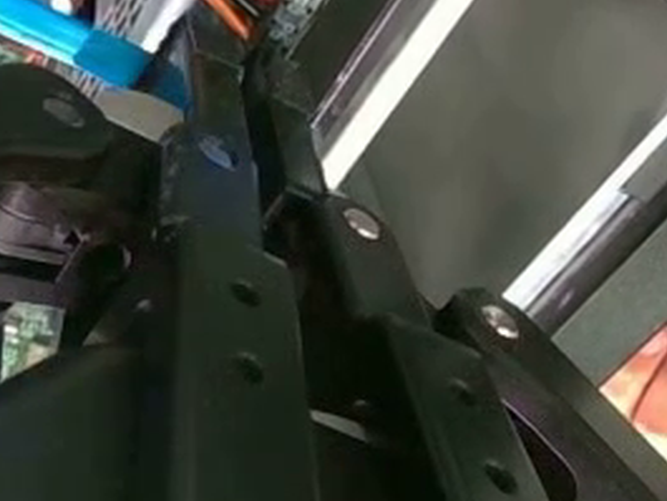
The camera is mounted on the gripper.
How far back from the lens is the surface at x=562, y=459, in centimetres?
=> 11.5 centimetres
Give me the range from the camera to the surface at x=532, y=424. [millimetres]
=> 117 millimetres
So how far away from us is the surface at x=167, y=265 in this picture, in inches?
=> 3.8 inches
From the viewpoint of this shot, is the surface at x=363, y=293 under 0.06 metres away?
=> No
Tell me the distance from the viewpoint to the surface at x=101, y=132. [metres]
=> 0.117 metres
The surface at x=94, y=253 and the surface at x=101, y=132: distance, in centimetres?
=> 1.4 centimetres
